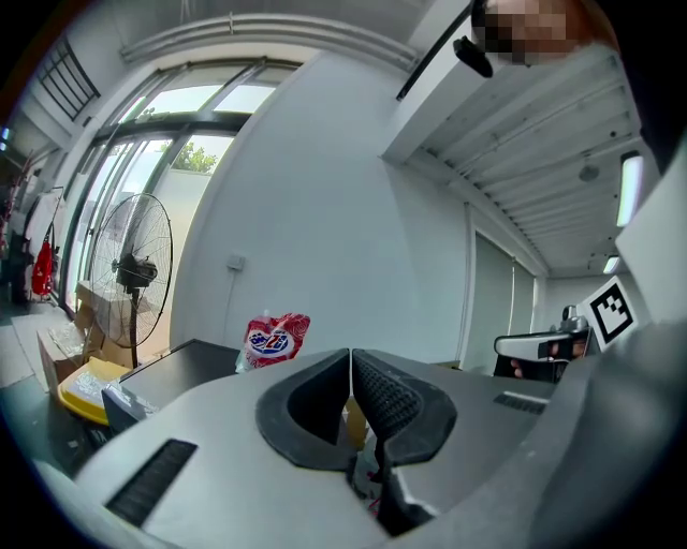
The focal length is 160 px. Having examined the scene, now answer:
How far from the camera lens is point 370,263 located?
3.641ft

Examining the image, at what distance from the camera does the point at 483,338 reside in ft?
5.723

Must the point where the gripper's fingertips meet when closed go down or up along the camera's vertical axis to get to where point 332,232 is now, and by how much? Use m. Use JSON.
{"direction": "up", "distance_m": 0.327}

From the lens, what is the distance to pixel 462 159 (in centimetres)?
123.0

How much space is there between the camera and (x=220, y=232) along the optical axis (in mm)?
828

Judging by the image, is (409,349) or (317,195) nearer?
(317,195)

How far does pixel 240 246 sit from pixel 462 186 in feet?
7.009

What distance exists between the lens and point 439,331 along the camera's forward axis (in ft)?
4.164

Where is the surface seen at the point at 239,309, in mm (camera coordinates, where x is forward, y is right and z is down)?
(834, -627, 209)

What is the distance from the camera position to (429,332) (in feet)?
4.032

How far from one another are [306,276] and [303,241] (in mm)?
216

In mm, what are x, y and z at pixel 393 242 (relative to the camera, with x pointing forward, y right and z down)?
(1184, 346, -233)

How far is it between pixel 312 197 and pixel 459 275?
151.0 cm

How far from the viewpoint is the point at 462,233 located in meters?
1.508

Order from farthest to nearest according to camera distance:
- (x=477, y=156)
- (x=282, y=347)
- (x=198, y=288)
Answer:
(x=477, y=156) > (x=198, y=288) > (x=282, y=347)

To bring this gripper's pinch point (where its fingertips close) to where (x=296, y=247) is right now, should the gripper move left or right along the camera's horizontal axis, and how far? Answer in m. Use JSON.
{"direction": "left", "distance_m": 0.320}

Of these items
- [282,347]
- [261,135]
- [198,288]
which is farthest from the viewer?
[261,135]

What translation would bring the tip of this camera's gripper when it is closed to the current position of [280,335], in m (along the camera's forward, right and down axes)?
(0.376, -0.224, 0.147)

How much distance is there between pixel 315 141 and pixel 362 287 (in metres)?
1.198

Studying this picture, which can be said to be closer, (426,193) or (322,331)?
(322,331)

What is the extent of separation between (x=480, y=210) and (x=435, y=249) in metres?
1.072

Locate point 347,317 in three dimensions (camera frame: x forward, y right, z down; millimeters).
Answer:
(1023, -1, 287)

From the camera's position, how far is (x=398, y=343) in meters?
1.122

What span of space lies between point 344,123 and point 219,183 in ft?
3.774

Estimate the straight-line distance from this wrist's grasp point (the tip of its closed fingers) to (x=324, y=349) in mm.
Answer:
959

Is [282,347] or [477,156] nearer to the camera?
[282,347]

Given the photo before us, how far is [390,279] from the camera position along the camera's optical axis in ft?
3.764
